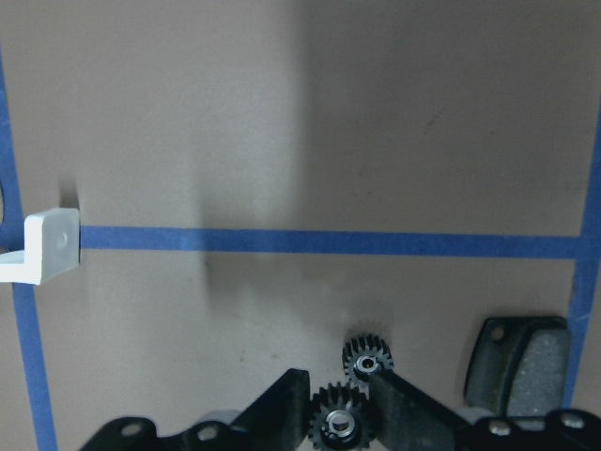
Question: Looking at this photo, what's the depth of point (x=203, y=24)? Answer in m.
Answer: 0.163 metres.

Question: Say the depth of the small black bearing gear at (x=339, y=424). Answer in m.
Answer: 0.112 metres.

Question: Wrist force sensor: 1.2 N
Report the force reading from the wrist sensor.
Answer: The wrist force sensor reads 1.2 N.

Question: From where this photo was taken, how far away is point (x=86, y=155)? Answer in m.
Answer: 0.175 metres.

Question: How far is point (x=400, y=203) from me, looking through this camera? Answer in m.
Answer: 0.179 metres.

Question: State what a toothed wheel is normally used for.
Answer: It is used to pass rotation from one machine part to another.

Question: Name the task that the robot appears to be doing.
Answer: Handling small gears

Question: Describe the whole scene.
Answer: A dark gripper reaches in from the bottom over a plain greyish-brown surface marked with blue lines, with a small dark toothed wheel between its jaws and another just beyond it. A white angled piece sits at the left, and a black and grey block lies at the lower right. A soft shadow falls across the surface.

